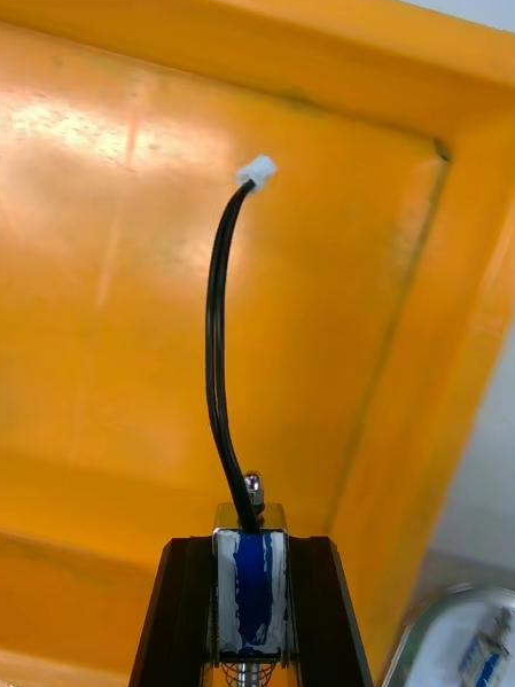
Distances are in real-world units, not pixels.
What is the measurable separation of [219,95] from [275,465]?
194 mm

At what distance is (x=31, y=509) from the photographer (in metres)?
0.260

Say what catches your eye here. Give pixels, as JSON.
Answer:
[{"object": "white plug", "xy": [256, 169]}]

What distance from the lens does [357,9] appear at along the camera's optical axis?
0.152 m

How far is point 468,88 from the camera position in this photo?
0.167m

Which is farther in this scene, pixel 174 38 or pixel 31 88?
pixel 31 88

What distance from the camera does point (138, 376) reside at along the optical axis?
243 mm

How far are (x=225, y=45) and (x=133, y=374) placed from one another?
16.1 cm

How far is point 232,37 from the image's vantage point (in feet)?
0.565

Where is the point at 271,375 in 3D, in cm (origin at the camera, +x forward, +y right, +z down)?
(24.4, 0.7, 1.7)

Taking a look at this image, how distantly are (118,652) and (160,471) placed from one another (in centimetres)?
8.7

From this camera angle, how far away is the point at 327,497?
0.851ft

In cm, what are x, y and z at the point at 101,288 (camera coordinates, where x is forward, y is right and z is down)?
(23.3, -8.1, -2.9)

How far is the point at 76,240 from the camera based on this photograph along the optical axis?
22.8 cm

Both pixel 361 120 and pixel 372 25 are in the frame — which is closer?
pixel 372 25

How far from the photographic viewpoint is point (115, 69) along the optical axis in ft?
0.694

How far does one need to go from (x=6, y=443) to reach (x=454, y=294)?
9.63 inches

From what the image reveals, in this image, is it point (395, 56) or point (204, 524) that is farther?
point (204, 524)
